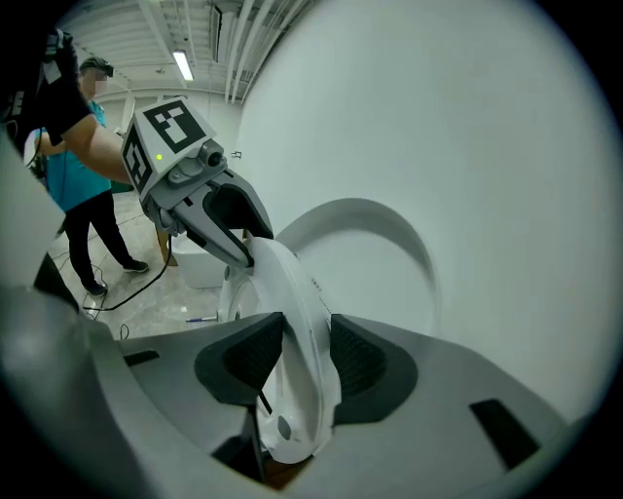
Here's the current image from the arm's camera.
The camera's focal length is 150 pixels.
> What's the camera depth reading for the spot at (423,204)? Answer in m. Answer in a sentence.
Looking through the camera, the spot at (423,204) is about 0.172m away.
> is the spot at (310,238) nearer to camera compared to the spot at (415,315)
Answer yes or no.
no
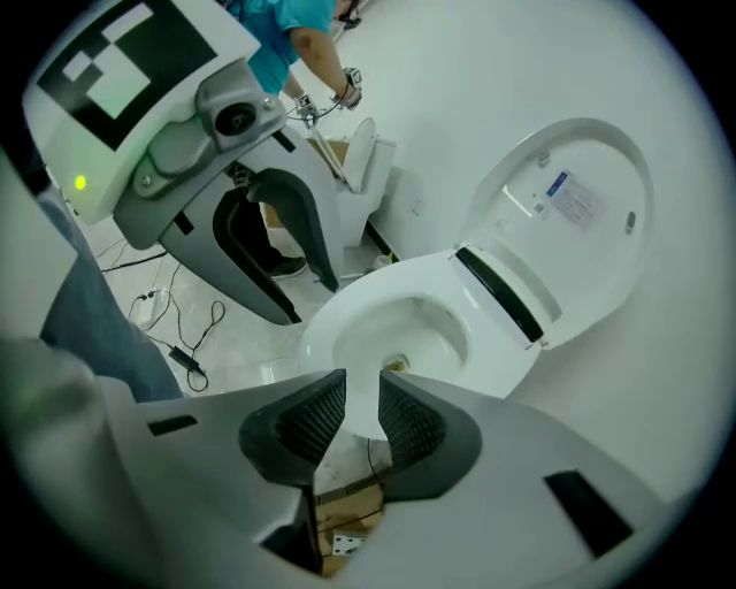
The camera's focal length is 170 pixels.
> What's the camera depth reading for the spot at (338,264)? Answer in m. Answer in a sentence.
Looking through the camera, the spot at (338,264) is about 0.127m away.
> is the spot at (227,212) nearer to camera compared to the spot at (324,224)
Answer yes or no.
yes
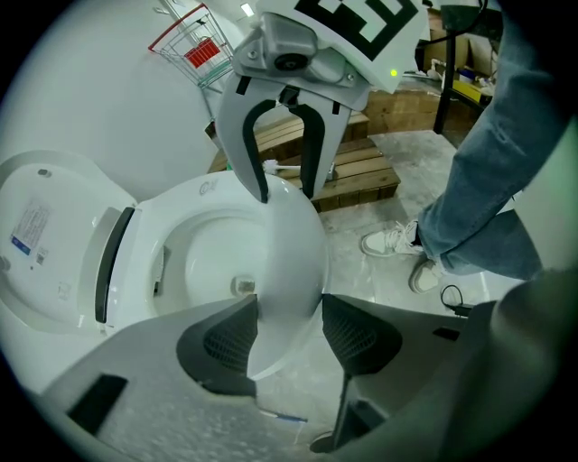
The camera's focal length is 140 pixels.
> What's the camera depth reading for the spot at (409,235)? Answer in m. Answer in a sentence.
Looking through the camera, the spot at (409,235) is about 0.367m away.
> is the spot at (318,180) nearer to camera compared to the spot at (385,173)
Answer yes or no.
yes
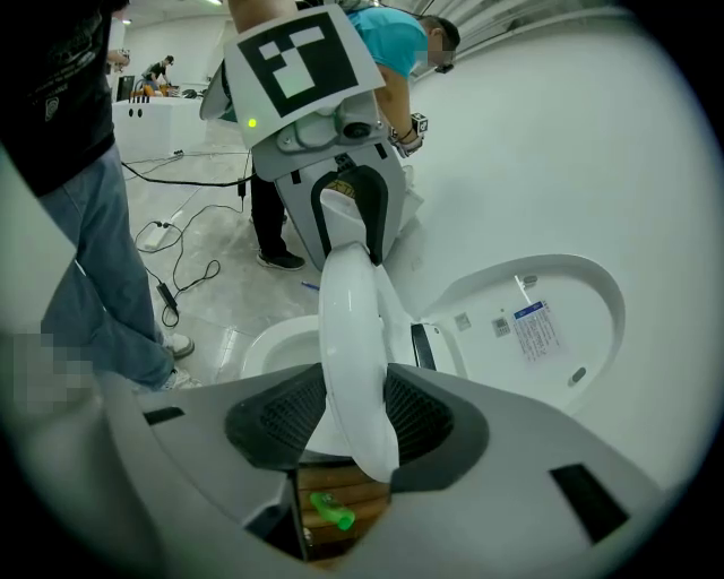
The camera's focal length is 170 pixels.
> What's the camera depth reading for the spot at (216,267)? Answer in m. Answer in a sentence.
Looking through the camera, the spot at (216,267) is about 0.790m away.
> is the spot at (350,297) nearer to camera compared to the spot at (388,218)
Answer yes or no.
yes
